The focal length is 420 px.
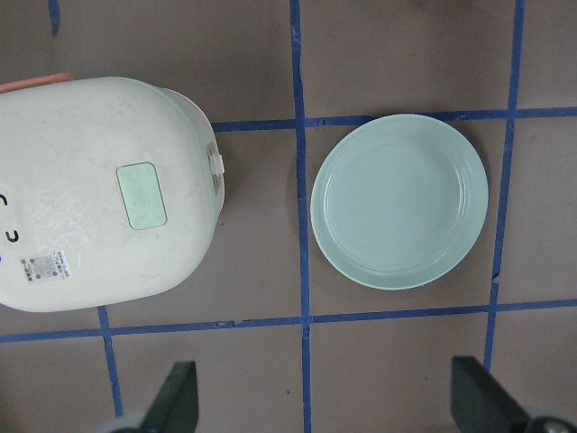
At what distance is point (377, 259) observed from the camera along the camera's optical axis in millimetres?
496

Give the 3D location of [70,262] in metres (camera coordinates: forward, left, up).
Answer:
(0.293, 0.157, -0.034)

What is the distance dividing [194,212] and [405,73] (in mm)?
289

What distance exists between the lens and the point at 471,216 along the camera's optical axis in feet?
1.591

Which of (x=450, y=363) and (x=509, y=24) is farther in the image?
(x=450, y=363)

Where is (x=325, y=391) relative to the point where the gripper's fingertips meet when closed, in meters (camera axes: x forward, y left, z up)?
(0.390, -0.031, -0.175)

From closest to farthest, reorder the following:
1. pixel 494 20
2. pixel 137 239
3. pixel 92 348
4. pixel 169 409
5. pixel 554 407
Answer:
pixel 169 409 < pixel 137 239 < pixel 494 20 < pixel 92 348 < pixel 554 407

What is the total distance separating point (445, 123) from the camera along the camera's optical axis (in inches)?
18.39

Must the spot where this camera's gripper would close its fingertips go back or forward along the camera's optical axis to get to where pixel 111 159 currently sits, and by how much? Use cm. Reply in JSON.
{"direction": "forward", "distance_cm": 11.9}

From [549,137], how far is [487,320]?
236 millimetres

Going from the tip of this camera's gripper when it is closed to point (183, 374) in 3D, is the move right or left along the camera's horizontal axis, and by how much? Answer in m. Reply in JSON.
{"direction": "left", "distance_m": 0.046}

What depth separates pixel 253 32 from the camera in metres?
0.434

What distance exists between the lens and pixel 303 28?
1.428ft

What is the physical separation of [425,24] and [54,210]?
0.393 m

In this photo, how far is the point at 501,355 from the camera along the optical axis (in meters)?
0.549

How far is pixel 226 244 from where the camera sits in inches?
19.34

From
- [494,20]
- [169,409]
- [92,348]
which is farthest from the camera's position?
[92,348]

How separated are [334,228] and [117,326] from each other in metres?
0.290

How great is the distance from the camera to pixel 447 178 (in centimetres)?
47.6

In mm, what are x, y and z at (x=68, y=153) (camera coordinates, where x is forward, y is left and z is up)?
(276, 150, 40)

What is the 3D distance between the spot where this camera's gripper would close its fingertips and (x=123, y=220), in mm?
190

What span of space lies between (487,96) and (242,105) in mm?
272

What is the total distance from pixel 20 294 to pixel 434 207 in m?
0.411

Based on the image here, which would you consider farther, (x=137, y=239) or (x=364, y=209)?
(x=364, y=209)

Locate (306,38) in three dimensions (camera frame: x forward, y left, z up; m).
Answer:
(0.438, -0.013, 0.184)

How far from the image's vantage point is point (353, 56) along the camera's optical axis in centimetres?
44.5
